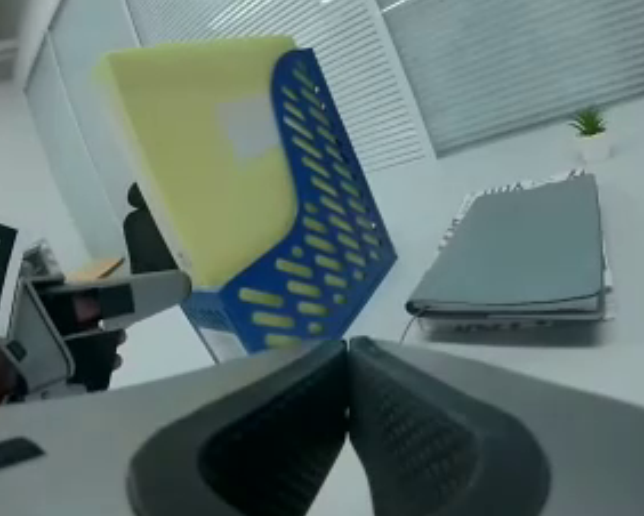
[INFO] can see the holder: yes
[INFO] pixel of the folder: 208,163
